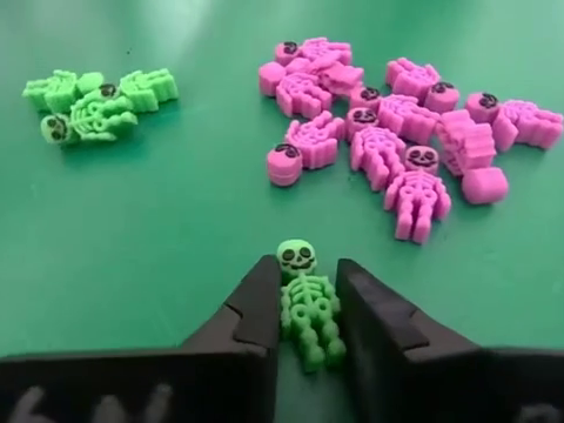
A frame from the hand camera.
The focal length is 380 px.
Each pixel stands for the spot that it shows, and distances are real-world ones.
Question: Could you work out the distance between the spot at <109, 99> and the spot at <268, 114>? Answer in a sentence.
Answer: The distance of the spot at <109, 99> from the spot at <268, 114> is about 57 mm.

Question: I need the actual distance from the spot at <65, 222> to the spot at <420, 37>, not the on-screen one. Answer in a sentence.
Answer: Between the spot at <65, 222> and the spot at <420, 37>, the distance is 159 mm.

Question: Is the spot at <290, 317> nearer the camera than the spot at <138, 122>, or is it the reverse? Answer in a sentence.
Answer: The spot at <290, 317> and the spot at <138, 122> differ in depth, and the closer of them is the spot at <290, 317>.

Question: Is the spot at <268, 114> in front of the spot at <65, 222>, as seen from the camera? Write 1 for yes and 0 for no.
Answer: 0

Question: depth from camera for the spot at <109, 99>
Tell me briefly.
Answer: The spot at <109, 99> sits 134 mm from the camera.

